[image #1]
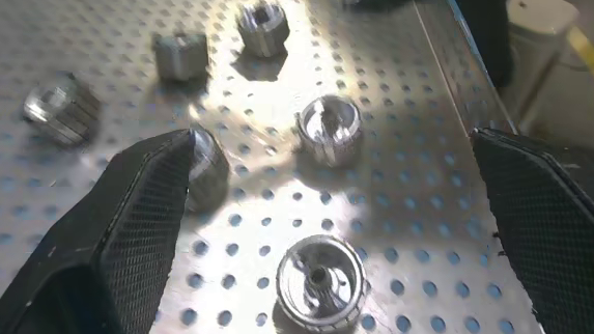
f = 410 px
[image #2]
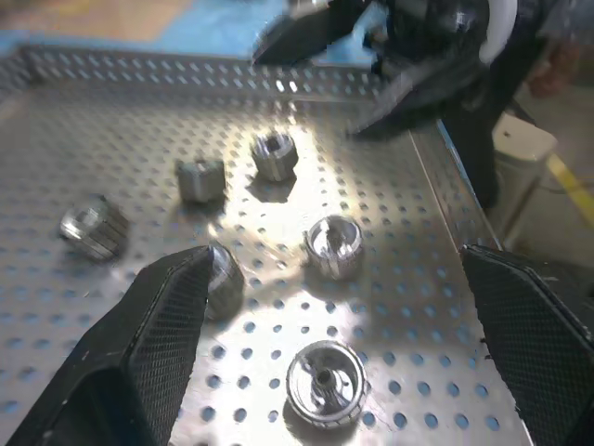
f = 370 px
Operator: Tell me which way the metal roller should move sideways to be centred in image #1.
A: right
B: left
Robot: A
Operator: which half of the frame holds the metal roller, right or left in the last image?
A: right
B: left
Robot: B
